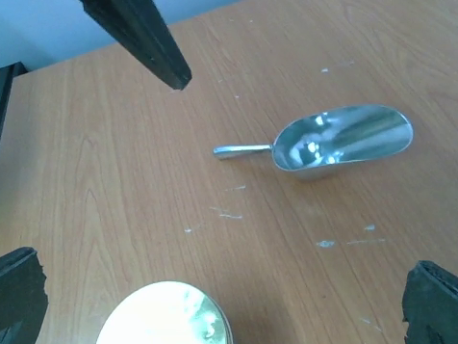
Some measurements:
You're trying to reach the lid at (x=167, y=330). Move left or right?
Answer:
Left
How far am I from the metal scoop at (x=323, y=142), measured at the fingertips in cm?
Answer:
24.8 cm
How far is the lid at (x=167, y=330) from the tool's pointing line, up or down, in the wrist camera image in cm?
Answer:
12.5 cm down
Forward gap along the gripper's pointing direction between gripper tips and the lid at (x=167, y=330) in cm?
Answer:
8.1 cm
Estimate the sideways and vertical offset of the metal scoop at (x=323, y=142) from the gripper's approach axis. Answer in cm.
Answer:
8.2 cm right / 6.8 cm down
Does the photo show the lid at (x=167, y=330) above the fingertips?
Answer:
No
